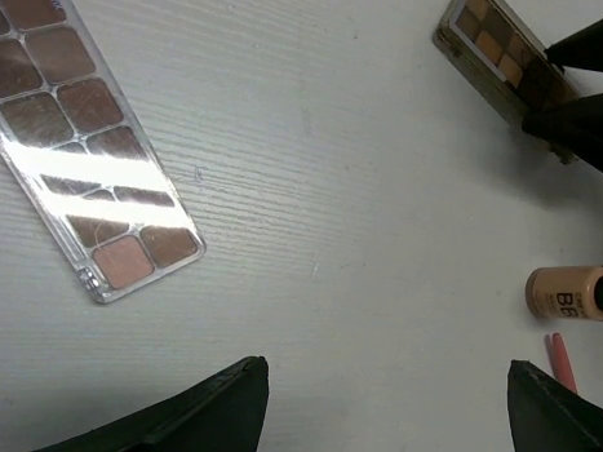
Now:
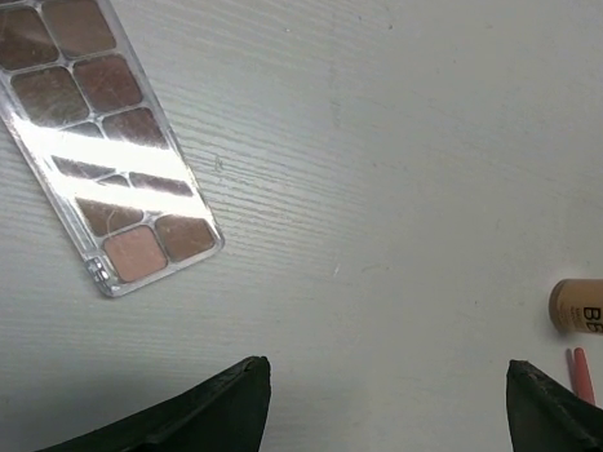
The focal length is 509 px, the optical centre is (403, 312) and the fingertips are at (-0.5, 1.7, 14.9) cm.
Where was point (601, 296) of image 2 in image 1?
[572, 282]
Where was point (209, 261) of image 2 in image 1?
[193, 265]
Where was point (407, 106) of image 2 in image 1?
[375, 111]
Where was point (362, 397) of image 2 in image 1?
[346, 388]
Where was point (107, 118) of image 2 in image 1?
[90, 137]
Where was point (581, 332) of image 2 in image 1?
[557, 317]
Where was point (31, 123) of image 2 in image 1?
[21, 145]
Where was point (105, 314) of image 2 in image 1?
[98, 319]
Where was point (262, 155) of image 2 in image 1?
[239, 164]
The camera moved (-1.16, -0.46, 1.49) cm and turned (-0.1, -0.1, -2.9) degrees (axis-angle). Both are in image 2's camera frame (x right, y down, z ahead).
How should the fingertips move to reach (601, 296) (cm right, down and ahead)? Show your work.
Match in image 1: (572, 282)
Lens distortion: small
Without the rotation = (572, 282) rotated by (0.1, 0.1, 2.9) degrees = (574, 290)
Parallax in x = 574 - 601 = -27 px
Pixels from centre = 574 - 403 = 171 px
Depth = (focal length * move right - pixels from centre * move ahead) / parallax = (509 * (-1.16) - 171 * 1.49) / (-27) = (-590.44 - 254.79) / (-27) = -845.23 / (-27) = 31.3 cm
Right of the camera = (x - centre x) * depth / focal length = (601 - 403) * 31.3 / 509 = 12.2 cm
Down from the camera = (y - centre y) * depth / focal length = (296 - 312) * 31.3 / 509 = -1.0 cm
Offset = (right, down, depth) - fingertips = (12.2, -1.0, 31.3) - (-0.5, 1.7, 14.9) = (12.7, -2.7, 16.4) cm
Between the fingers? no
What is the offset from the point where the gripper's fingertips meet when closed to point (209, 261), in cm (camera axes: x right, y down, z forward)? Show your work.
Match in image 1: (193, 265)
Lens distortion: small, but the shift is too small to rely on once the turn is undone
Depth by eye: about 22.5 cm
Right of the camera = (x - centre x) * depth / focal length = (209 - 403) * 22.5 / 509 = -8.6 cm
Down from the camera = (y - centre y) * depth / focal length = (261 - 312) * 22.5 / 509 = -2.3 cm
Offset = (right, down, depth) - fingertips = (-8.6, -2.3, 22.5) - (-0.5, 1.7, 14.9) = (-8.1, -4.0, 7.6) cm
Between the fingers? no
